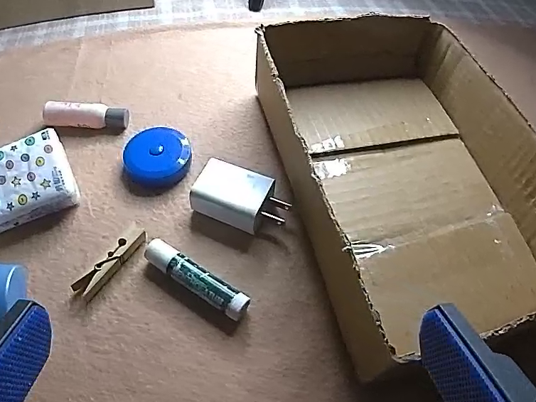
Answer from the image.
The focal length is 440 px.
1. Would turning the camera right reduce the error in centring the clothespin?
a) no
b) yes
a
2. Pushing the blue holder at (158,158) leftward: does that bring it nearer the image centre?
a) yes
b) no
b
